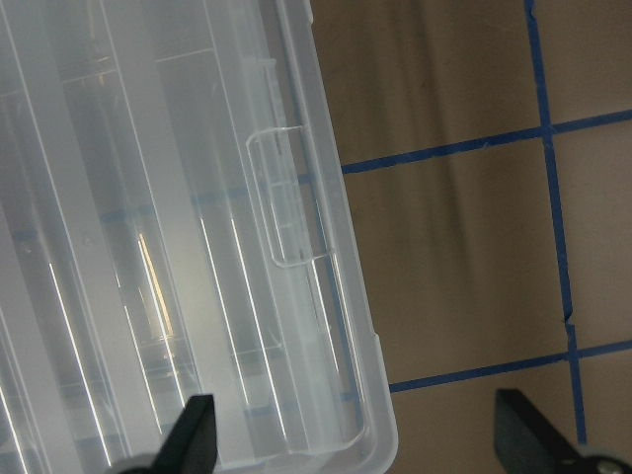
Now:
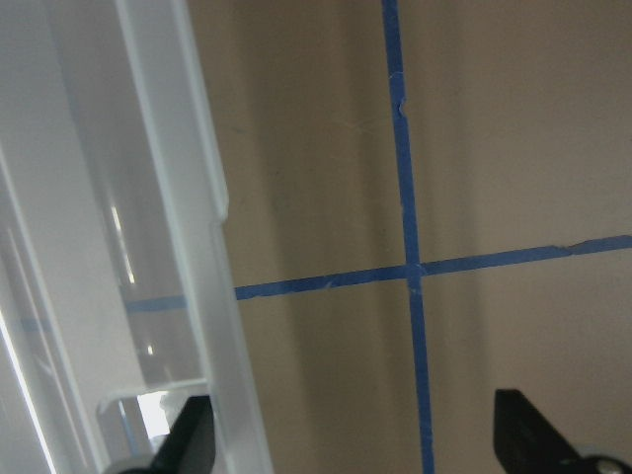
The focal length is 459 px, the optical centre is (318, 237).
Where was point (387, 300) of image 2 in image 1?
[528, 154]
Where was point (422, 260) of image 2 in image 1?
[552, 122]
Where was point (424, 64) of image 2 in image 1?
out of view
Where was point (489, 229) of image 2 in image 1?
[599, 96]
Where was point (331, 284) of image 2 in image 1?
[487, 144]
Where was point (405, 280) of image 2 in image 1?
[540, 138]
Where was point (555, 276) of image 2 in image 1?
out of view
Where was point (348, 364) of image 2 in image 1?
[500, 207]
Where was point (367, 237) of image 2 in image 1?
[512, 107]
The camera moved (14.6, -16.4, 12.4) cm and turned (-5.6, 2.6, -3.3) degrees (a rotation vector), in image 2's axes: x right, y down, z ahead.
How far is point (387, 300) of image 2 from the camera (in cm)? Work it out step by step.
Match in image 1: (528, 154)
Lens distortion: small
Corrected for the turn = (528, 154) rotated by (5.6, -2.6, 3.3) degrees = (513, 121)
Shift in y = 121 - 300 = -179 px
Pixels from centre = 121 - 237 = -116 px
Depth = (focal length * move down - pixels from centre * move ahead) / shift = (459 * (-16.4) - (-116) * 12.4) / (-179) = (-7527.6 - (-1438.4)) / (-179) = -6089.2 / (-179) = 34.0 cm
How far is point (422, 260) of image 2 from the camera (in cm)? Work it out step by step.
Match in image 1: (552, 122)
Lens distortion: small
Corrected for the turn = (552, 122) rotated by (5.6, -2.6, 3.3) degrees = (540, 90)
Shift in y = 90 - 260 = -170 px
Pixels from centre = 90 - 237 = -147 px
Depth = (focal length * move down - pixels from centre * move ahead) / shift = (459 * (-16.4) - (-147) * 12.4) / (-170) = (-7527.6 - (-1822.8)) / (-170) = -5704.8 / (-170) = 33.6 cm
